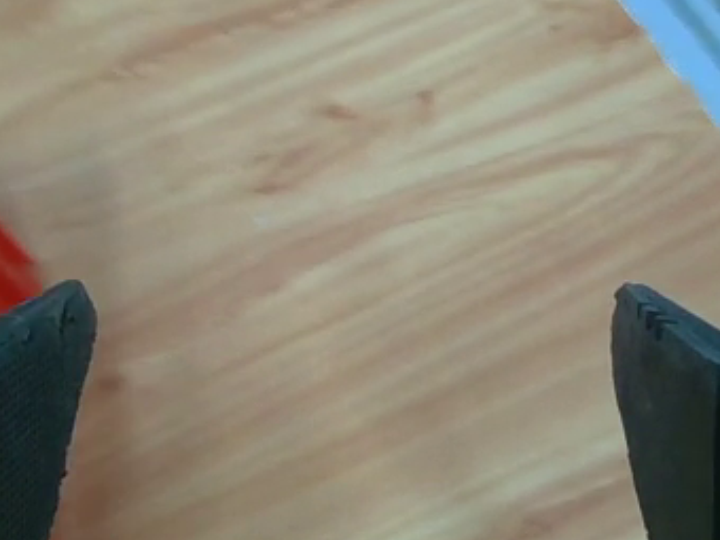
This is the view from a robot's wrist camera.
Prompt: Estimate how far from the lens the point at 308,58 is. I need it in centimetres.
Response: 39.6 cm or so.

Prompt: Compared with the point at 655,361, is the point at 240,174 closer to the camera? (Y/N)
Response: N

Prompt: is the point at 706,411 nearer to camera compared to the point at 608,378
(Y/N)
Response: Y

